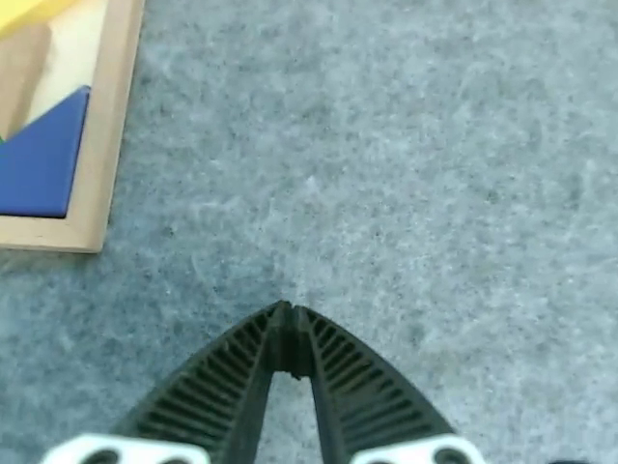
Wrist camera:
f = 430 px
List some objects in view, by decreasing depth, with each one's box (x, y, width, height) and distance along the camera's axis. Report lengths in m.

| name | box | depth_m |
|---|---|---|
| wooden puzzle tray | [0, 0, 145, 253] | 0.161 |
| blue puzzle piece | [0, 86, 90, 132] | 0.144 |

